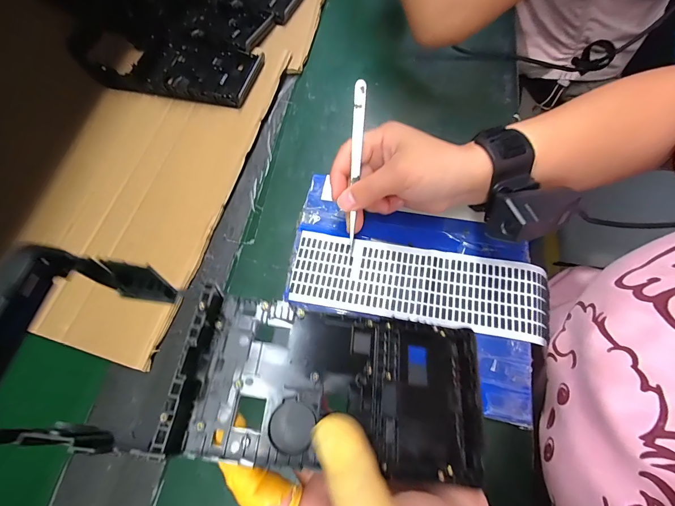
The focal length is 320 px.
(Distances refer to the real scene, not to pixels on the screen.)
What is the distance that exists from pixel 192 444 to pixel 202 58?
41.9cm

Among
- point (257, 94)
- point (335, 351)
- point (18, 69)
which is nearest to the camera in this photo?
point (335, 351)

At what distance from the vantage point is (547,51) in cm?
47.7

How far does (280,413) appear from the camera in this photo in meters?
0.153

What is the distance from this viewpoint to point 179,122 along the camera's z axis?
1.211 ft

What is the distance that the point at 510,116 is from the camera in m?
0.360

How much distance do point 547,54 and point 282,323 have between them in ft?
1.892

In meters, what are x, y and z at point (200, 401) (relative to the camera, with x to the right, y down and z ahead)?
(-0.065, 0.070, 0.149)

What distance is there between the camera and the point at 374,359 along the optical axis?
0.545 feet

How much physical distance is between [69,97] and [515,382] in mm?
705

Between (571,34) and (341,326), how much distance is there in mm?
541

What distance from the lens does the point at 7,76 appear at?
1.489 ft

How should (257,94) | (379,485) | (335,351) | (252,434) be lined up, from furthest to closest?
1. (257,94)
2. (335,351)
3. (252,434)
4. (379,485)

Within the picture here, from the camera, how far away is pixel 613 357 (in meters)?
0.184

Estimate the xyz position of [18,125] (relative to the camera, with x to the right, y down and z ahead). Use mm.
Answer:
(-477, -191, 476)

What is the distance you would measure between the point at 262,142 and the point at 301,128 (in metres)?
0.047

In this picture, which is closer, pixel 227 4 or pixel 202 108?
pixel 202 108

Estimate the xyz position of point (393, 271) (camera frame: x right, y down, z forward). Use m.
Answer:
(0.049, 0.016, 0.275)

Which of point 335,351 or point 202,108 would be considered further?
point 202,108

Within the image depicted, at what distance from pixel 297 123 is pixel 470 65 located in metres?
0.226

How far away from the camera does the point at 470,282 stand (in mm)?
267

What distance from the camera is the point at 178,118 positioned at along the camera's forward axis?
37.3cm

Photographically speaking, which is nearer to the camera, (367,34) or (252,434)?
(252,434)
